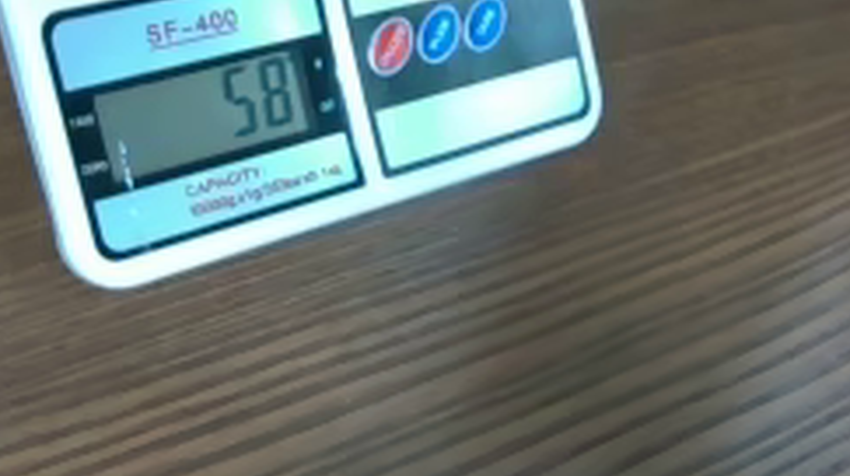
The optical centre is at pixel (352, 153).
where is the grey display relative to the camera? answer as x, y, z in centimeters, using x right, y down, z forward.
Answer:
(-2.9, -1.0, 26.2)
